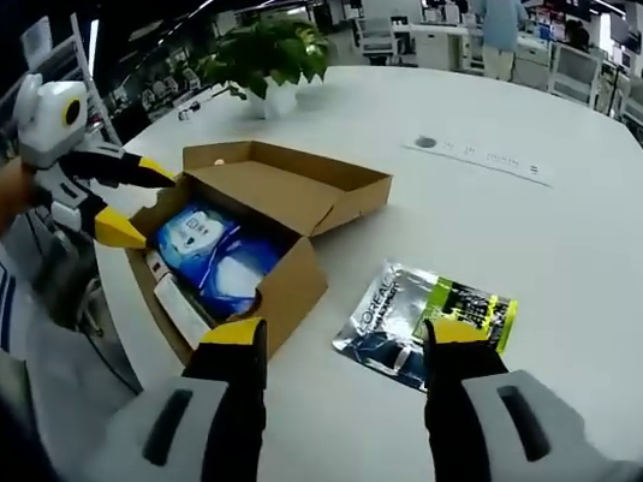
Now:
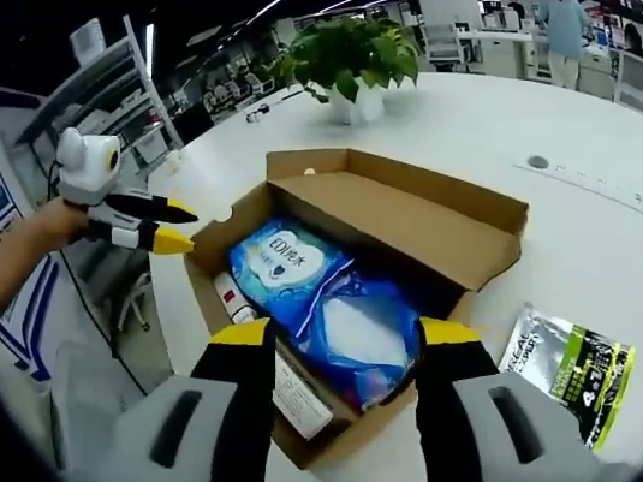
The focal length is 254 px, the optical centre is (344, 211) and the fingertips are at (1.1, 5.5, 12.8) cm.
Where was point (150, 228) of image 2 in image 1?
[94, 208]
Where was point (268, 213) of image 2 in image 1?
[186, 198]
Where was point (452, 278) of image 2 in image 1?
[294, 229]
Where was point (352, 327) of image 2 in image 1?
[235, 275]
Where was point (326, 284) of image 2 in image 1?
[220, 246]
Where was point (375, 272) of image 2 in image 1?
[256, 234]
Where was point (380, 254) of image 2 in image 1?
[260, 220]
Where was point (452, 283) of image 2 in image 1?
[293, 232]
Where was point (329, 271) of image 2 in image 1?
[222, 236]
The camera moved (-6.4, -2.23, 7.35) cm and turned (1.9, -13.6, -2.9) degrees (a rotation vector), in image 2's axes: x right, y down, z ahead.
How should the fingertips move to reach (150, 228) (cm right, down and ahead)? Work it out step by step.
Match in image 1: (94, 208)
Lens distortion: too large to triangulate
Estimated depth: about 20.0 cm
Right of the camera: about -19.4 cm
Down from the camera: about 1.8 cm
Offset = (right, down, depth) - fingertips = (-19.4, 1.8, 20.0) - (1.1, 5.5, 12.8) = (-20.5, -3.7, 7.2) cm
Between the fingers? no
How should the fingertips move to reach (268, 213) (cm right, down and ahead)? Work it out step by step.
Match in image 1: (186, 198)
Lens distortion: too large to triangulate
Estimated depth: about 35.5 cm
Right of the camera: about -10.9 cm
Down from the camera: about 0.3 cm
Offset = (right, down, depth) - fingertips = (-10.9, 0.3, 35.5) - (1.1, 5.5, 12.8) = (-12.0, -5.2, 22.7) cm
Between the fingers? no
